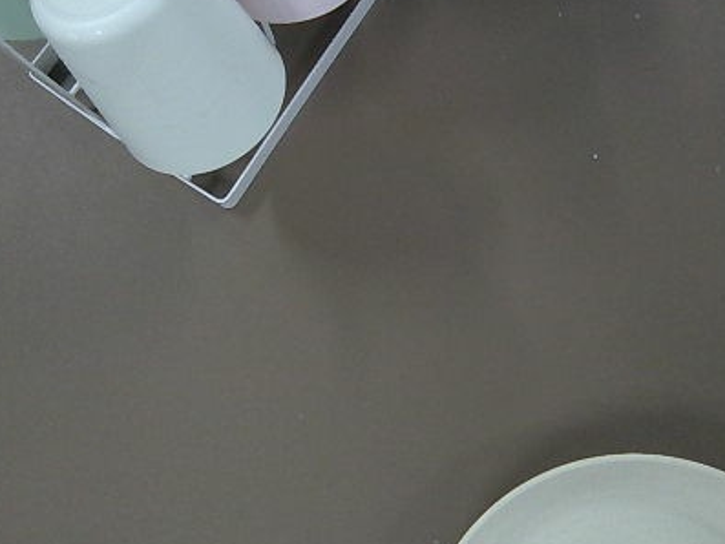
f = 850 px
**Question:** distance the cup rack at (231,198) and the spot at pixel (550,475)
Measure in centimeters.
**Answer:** 20.8 centimeters.

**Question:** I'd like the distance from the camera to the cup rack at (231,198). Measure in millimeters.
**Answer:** 439 millimeters.

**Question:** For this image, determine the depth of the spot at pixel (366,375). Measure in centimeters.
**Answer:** 42.4 centimeters.

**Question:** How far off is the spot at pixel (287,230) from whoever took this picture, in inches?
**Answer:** 17.3 inches.

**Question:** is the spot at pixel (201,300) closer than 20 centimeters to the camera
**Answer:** No.

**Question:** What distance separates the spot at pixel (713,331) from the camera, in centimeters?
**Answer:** 40.5 centimeters.

